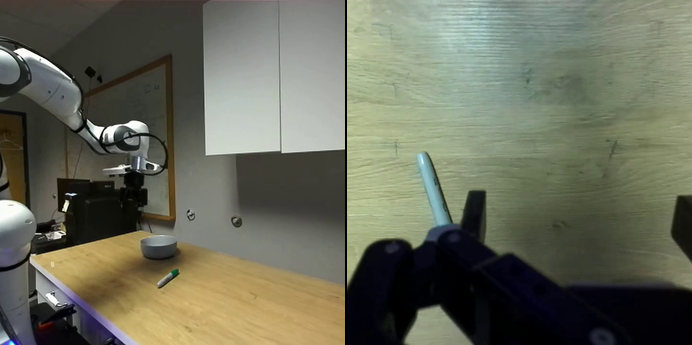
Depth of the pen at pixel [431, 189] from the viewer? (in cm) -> about 38.4 cm
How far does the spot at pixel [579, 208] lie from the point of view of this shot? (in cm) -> about 40.7 cm
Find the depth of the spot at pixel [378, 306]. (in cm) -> about 8.4 cm
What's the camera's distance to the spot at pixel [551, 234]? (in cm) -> about 41.4 cm
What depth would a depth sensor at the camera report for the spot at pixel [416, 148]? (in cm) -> about 39.2 cm
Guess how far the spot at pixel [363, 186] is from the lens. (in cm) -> about 40.2 cm
